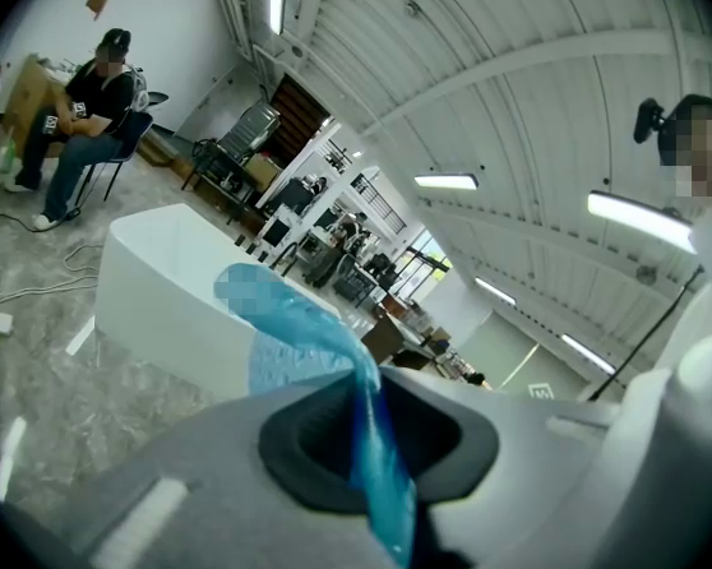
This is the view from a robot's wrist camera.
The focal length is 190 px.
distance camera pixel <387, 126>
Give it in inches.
97.1 inches

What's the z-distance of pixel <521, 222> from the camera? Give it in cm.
195.8 centimetres

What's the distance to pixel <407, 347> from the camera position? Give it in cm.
202.0 centimetres

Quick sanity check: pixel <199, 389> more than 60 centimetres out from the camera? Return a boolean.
true

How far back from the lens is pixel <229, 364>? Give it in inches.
33.0 inches

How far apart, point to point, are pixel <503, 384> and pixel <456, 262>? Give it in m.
3.656 metres

